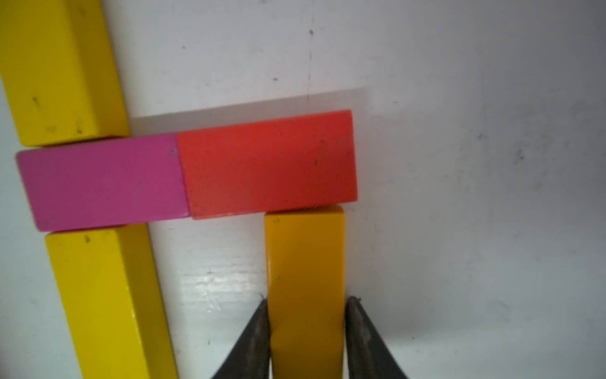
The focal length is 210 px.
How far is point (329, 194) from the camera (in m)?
0.069
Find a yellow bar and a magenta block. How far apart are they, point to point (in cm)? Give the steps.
Yellow bar: pixel (102, 261), depth ≈ 7.7 cm
Magenta block: pixel (110, 182), depth ≈ 7.0 cm
Gap across the image ≈ 2.8 cm
Depth gap = 7.7 - 7.0 = 0.7 cm
Straight-line distance = sqrt(gap across the image^2 + depth gap^2) = sqrt(2.8^2 + 0.7^2) = 2.9 cm
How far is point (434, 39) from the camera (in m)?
0.075
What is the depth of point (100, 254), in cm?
7.6
